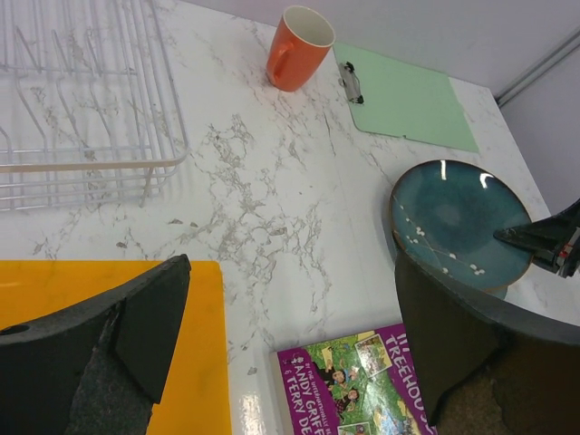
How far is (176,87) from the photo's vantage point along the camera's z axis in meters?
0.486

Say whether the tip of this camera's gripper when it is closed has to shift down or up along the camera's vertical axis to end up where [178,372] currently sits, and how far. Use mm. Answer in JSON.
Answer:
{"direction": "down", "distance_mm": 128}

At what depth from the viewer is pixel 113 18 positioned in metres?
0.494

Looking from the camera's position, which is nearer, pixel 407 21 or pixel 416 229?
pixel 416 229

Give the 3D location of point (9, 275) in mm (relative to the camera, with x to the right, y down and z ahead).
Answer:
(-258, 52, 317)

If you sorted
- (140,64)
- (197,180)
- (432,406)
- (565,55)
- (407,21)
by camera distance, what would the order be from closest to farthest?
(432,406) < (197,180) < (140,64) < (407,21) < (565,55)

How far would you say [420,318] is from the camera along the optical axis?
4.66 inches

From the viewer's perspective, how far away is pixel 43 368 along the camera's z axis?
63mm

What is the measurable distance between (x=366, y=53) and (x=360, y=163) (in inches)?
11.33

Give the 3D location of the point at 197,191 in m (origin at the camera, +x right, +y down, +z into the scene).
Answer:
(-0.119, -0.033, 0.431)

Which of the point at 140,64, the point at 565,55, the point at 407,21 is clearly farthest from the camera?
the point at 565,55

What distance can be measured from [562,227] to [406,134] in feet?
0.942

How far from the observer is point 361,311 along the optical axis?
0.451m

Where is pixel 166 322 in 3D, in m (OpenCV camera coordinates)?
(-0.044, 0.036, 0.122)

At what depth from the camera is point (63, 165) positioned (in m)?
0.269

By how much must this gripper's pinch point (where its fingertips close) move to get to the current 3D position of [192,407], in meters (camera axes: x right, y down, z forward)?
(-0.094, 0.158, 0.179)

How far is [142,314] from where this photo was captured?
0.339ft

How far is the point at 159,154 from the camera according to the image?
1.419 ft

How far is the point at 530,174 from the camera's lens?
0.781 meters

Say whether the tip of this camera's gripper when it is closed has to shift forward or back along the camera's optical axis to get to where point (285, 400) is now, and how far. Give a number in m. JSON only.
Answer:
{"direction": "forward", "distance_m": 0.198}

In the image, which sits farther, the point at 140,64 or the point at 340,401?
the point at 140,64

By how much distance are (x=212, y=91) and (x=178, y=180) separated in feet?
0.527

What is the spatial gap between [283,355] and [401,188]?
307mm

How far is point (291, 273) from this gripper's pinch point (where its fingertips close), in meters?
0.289

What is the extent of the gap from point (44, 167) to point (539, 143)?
96.0 cm

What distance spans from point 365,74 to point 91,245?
0.558 m

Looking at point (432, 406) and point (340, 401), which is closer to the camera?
point (432, 406)
